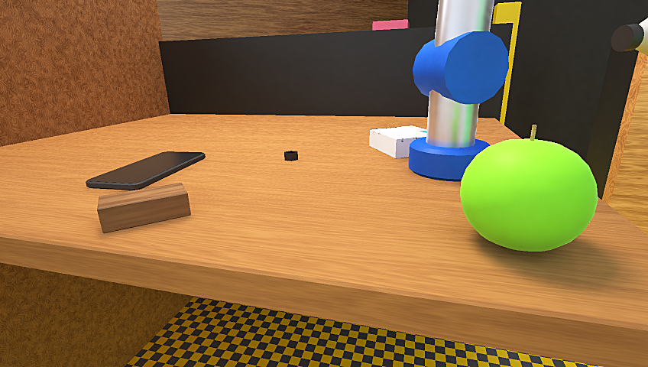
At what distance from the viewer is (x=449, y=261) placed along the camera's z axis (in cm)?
23.1

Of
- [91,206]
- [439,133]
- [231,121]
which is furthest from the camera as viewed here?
[231,121]

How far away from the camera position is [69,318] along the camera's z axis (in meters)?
0.798

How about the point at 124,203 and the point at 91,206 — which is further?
the point at 91,206

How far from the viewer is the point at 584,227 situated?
213mm

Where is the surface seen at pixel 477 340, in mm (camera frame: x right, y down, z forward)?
(88, 90, 197)

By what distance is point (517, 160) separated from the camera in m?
0.213

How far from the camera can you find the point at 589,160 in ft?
6.889

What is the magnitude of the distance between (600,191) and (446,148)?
6.956 feet

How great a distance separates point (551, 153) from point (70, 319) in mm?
993

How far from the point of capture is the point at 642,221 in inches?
43.28

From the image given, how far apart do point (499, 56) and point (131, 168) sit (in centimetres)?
45.0

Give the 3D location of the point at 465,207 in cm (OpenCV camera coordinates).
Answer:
(10.0, 1.7, 24.2)

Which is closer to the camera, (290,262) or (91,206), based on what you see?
(290,262)

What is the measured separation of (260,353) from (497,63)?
37.62 inches

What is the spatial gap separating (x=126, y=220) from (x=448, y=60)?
33.4 cm

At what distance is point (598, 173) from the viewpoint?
6.508 feet

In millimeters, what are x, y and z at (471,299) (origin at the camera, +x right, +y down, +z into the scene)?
(83, 65, 193)

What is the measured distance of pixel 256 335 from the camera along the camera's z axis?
1063 mm

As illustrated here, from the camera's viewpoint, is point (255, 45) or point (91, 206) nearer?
point (91, 206)

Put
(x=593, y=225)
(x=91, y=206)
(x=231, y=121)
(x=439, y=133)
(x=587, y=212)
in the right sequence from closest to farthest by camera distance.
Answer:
(x=587, y=212) < (x=593, y=225) < (x=91, y=206) < (x=439, y=133) < (x=231, y=121)

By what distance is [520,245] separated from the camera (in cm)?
22.0

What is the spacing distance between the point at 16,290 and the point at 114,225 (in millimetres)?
621
